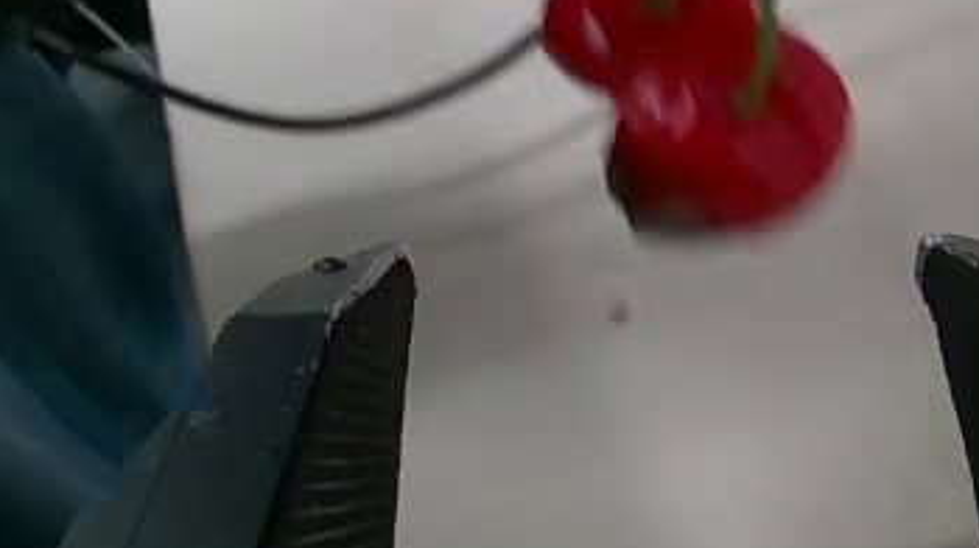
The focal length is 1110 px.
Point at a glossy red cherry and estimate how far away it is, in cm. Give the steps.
Pixel: (703, 160)
Opposite edges: (608, 166), (851, 111)
Apparent size = √((851 - 608)² + (166 - 111)²) = 249 px
True size ≈ 2.9 cm
Depth = focal length × true size / apparent size = 1110 × 2.9 / 249 = 12.9 cm
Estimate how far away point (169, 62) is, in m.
0.447
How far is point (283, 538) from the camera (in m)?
0.062
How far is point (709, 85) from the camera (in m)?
0.131
